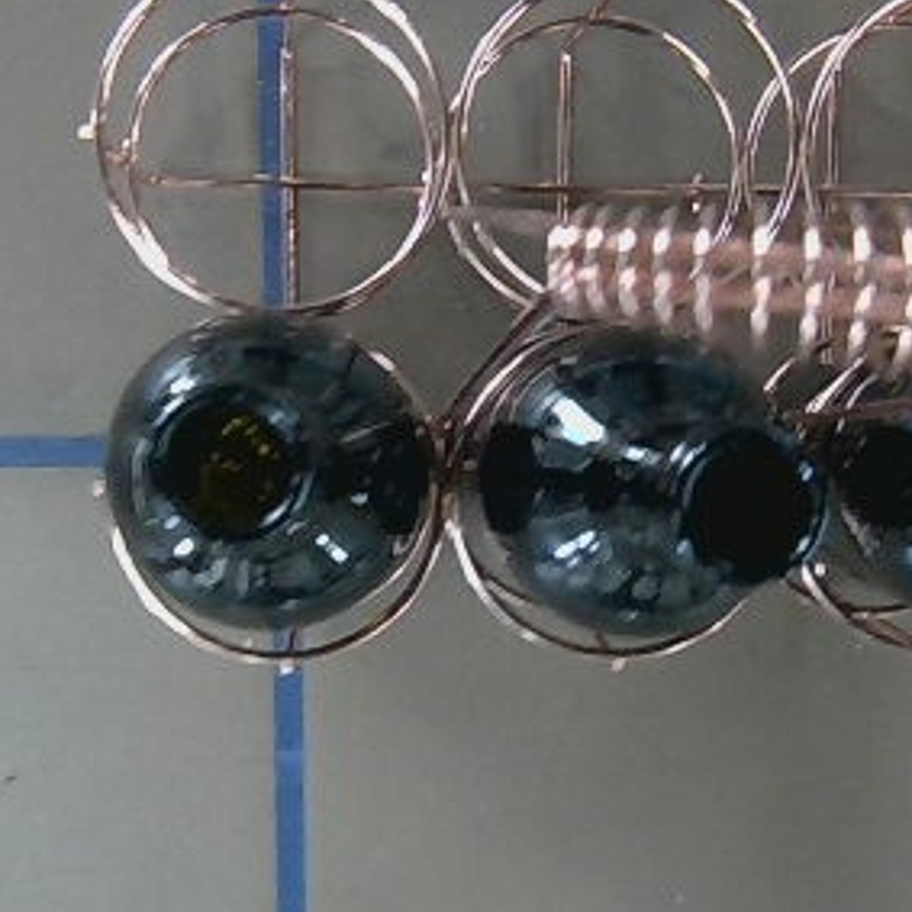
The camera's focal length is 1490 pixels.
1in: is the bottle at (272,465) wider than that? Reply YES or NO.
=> YES
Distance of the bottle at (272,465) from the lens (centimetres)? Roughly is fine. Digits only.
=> 23
